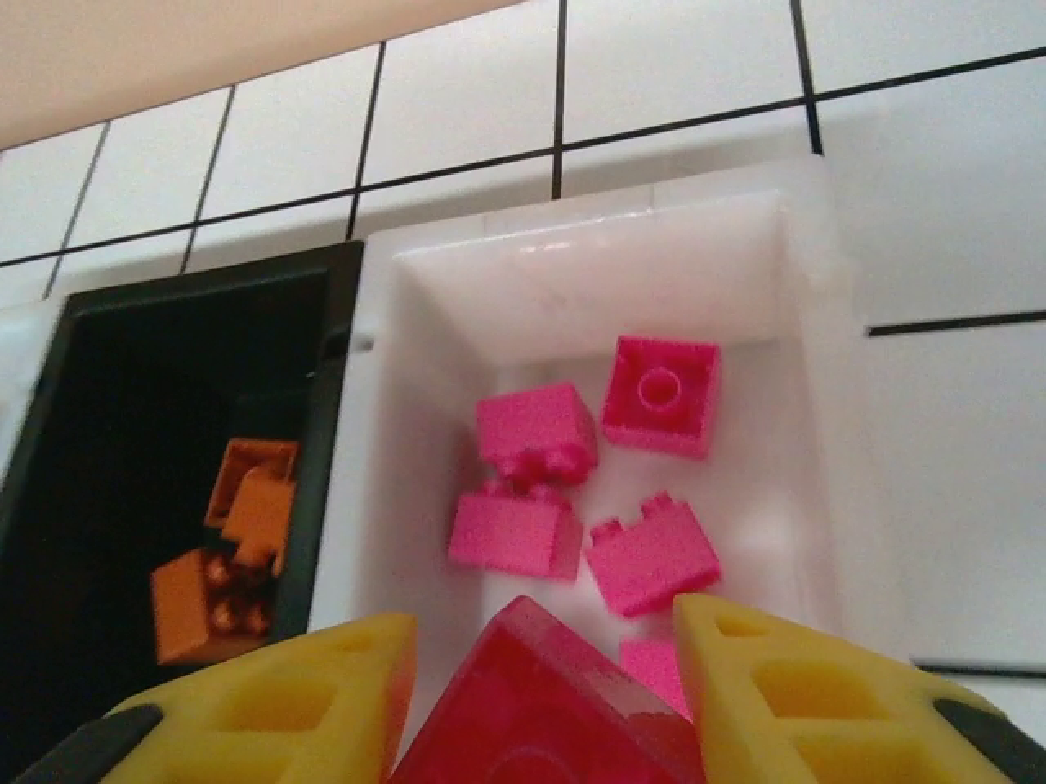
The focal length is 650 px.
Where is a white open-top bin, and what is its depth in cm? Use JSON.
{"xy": [492, 302], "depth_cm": 19.3}
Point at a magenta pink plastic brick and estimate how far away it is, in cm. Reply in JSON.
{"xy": [662, 392], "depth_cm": 19.9}
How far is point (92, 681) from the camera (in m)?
0.210
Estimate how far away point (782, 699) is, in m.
0.070
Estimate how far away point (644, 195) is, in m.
0.159
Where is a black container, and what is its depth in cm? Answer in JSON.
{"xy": [160, 368], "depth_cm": 24.2}
